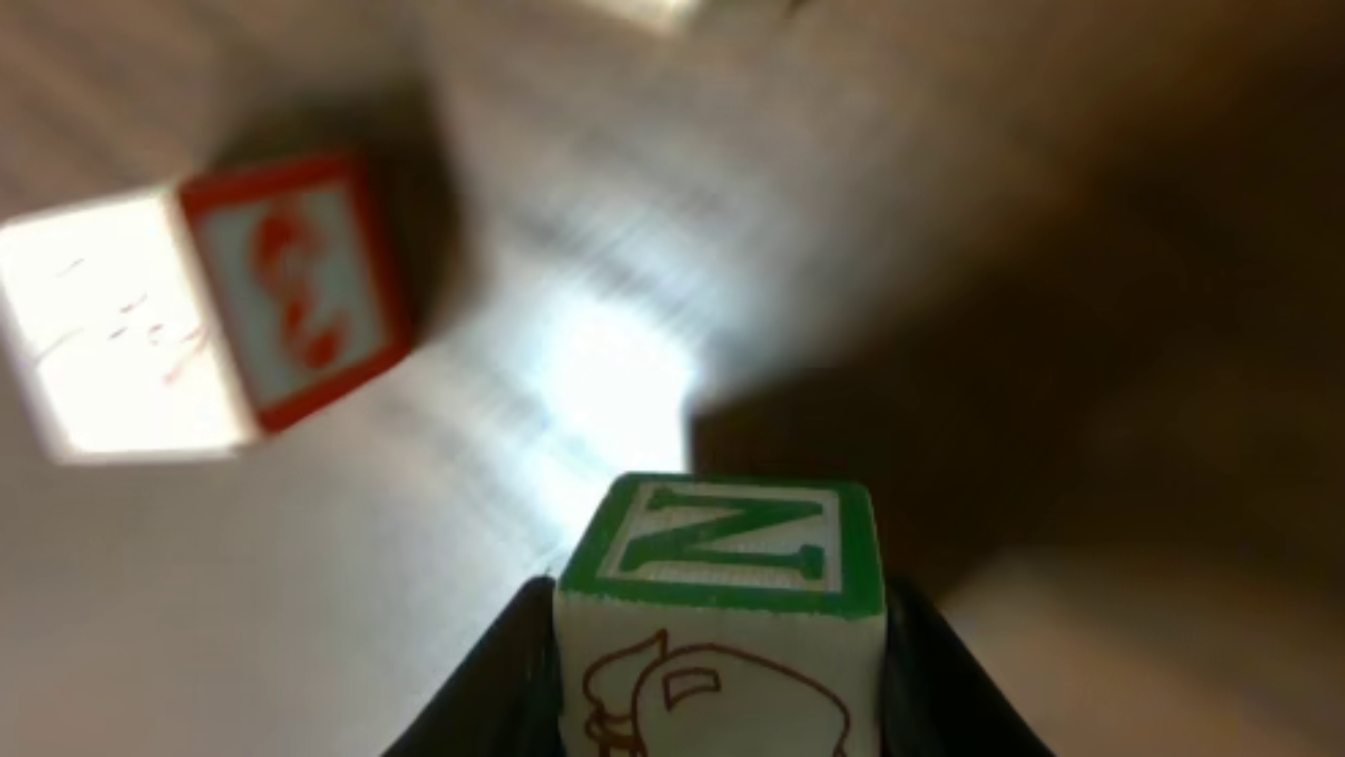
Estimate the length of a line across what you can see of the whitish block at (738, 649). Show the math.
Physical size ≈ 2.9 cm
Endpoints: (559, 649), (883, 649)
Size in the image = 883 - 559 = 324 px
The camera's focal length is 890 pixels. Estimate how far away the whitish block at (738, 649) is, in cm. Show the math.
Distance from the camera = focal length · physical size / size in the image = 890 · 2.9 / 324 = 8.0 cm
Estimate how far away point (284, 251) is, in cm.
10.2
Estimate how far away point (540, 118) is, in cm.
10.2
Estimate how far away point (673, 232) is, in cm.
10.1
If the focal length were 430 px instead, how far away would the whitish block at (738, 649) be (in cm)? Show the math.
Distance from the camera = focal length · physical size / size in the image = 430 · 2.9 / 324 = 3.8 cm
